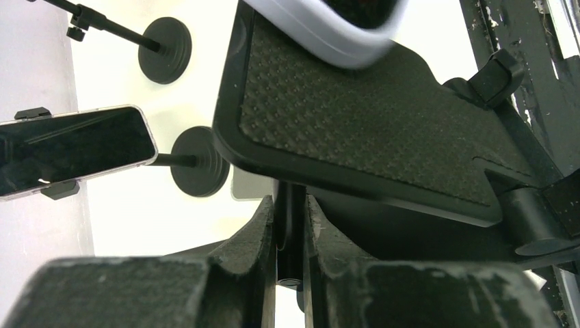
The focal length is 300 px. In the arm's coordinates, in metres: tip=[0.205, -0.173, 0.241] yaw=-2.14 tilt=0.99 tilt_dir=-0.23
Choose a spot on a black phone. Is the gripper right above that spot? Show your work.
Black phone: pixel (67, 147)
Where the gripper would land: (380, 184)
Error right in the picture ≈ -0.272 m
Error up in the picture ≈ 0.043 m
Picture right, in the arm's axes = (cos(yaw), sin(yaw)) = (cos(-2.14), sin(-2.14)) = (-0.539, -0.842)
Picture up, in the arm's axes = (-sin(yaw), cos(yaw)) = (0.842, -0.539)
Move = error right × picture right + error up × picture up = -0.272 × (-0.539, -0.842) + 0.043 × (0.842, -0.539) = (0.183, 0.206) m
New position = tip + move = (0.205, -0.173) + (0.183, 0.206) = (0.388, 0.033) m
Distance to move = √(0.183² + 0.206²) = 0.276 m
Lined up (within 0.02 m)? 0.276 ≥ 0.02, so no
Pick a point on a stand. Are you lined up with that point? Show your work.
Stand: pixel (200, 169)
Where the gripper would land: (380, 184)
Error right in the picture ≈ -0.266 m
Error up in the picture ≈ 0.022 m
Picture right, in the arm's axes = (cos(yaw), sin(yaw)) = (cos(-2.14), sin(-2.14)) = (-0.539, -0.842)
Picture up, in the arm's axes = (-sin(yaw), cos(yaw)) = (0.842, -0.539)
Move = error right × picture right + error up × picture up = -0.266 × (-0.539, -0.842) + 0.022 × (0.842, -0.539) = (0.162, 0.212) m
New position = tip + move = (0.205, -0.173) + (0.162, 0.212) = (0.367, 0.039) m
Distance to move = √(0.162² + 0.212²) = 0.267 m
Lined up (within 0.02 m)? 0.267 ≥ 0.02, so no
